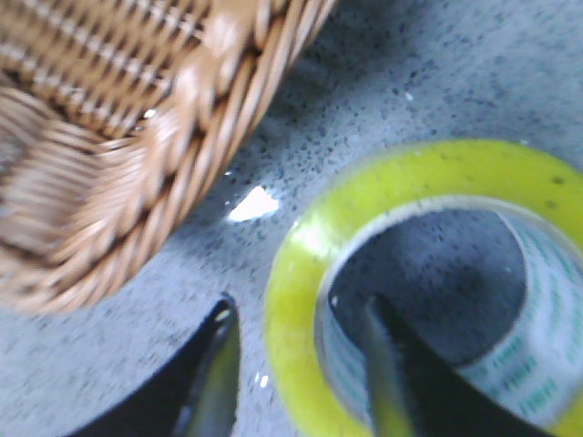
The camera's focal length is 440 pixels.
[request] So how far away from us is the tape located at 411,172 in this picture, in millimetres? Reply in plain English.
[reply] From the viewpoint of this photo, the tape located at 411,172 is 120 millimetres away.
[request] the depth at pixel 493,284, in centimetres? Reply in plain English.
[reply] The camera sees pixel 493,284 at a depth of 17.2 centimetres.
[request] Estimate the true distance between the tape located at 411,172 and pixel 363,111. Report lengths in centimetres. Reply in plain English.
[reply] Measured in 3D, the distance from the tape located at 411,172 to pixel 363,111 is 5.4 centimetres.
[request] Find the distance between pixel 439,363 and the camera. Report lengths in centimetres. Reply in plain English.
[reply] The distance between the lens and pixel 439,363 is 8.2 centimetres.
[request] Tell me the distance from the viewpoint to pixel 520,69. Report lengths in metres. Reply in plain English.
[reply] The depth of pixel 520,69 is 0.159 metres.
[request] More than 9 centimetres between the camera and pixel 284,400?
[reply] yes
